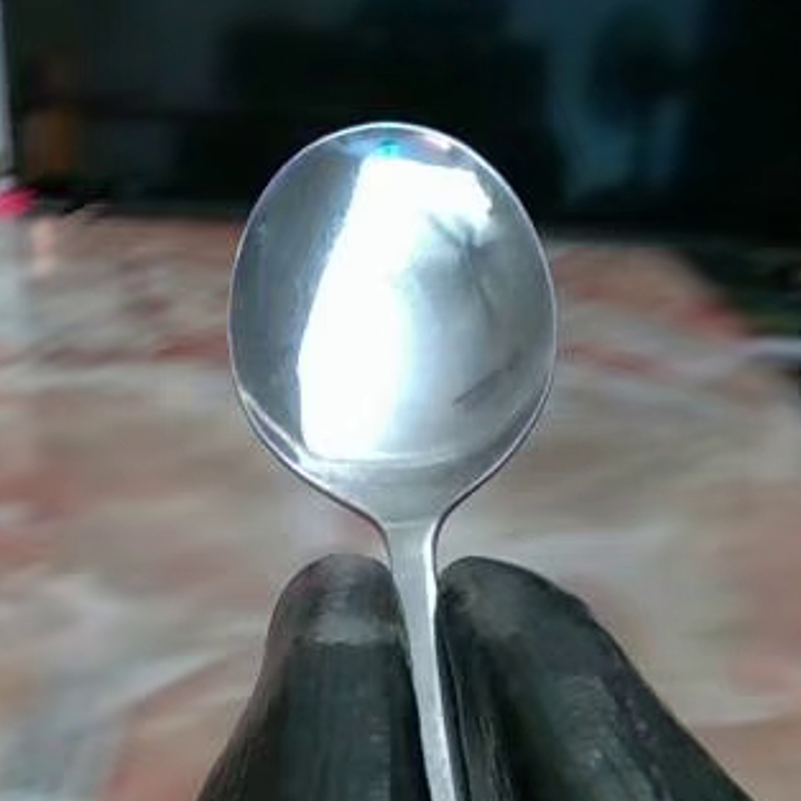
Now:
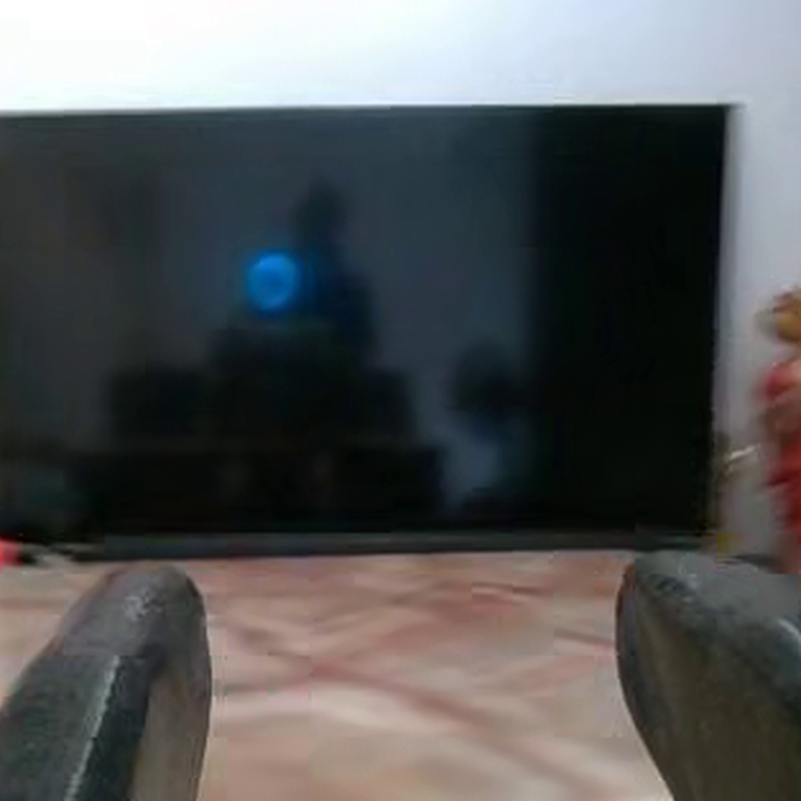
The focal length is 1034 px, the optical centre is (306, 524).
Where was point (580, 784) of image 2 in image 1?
hidden
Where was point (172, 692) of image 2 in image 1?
on the gripper
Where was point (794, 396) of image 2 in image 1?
out of view
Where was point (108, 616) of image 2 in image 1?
on the gripper
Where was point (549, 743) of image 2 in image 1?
hidden
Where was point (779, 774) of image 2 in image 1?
on the gripper
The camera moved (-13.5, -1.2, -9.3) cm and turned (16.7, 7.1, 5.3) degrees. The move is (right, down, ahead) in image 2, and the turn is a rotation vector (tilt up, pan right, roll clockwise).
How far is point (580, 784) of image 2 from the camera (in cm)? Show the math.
Same point in image 1: hidden, so can't triangulate
Depth by eye ≈ 43.3 cm
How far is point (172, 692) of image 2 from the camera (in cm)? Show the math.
Same point in image 1: it moves with the camera, so can't triangulate
Depth by eye ≈ 8.1 cm
